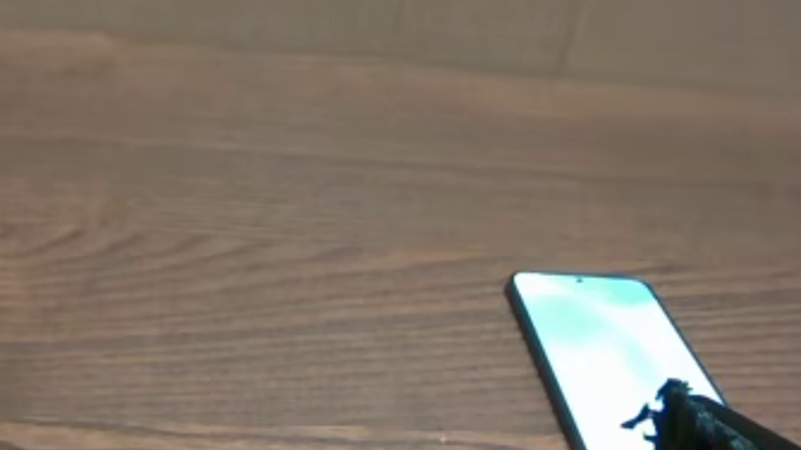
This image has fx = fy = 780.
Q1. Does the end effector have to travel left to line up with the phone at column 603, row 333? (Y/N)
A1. N

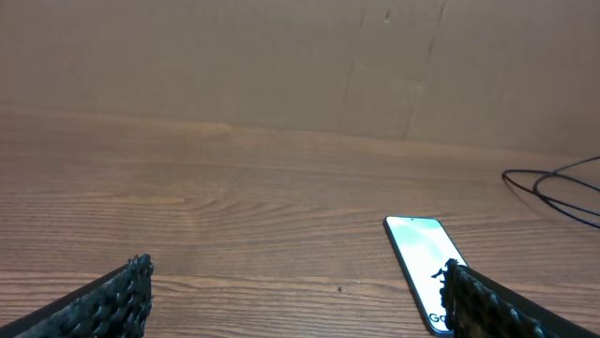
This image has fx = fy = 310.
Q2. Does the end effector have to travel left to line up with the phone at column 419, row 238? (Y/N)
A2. N

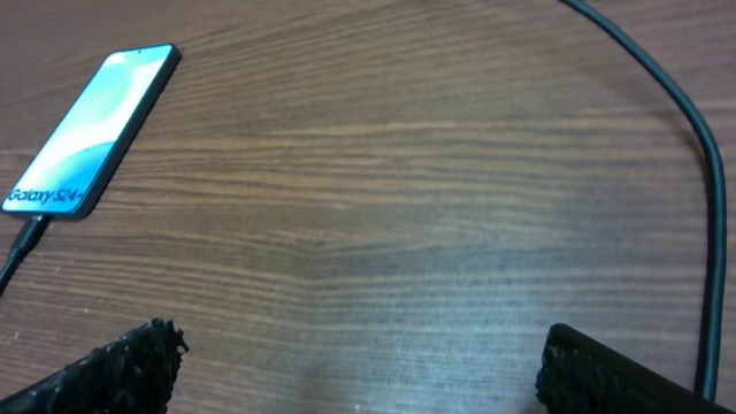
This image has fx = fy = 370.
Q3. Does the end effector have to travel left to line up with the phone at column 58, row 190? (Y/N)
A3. Y

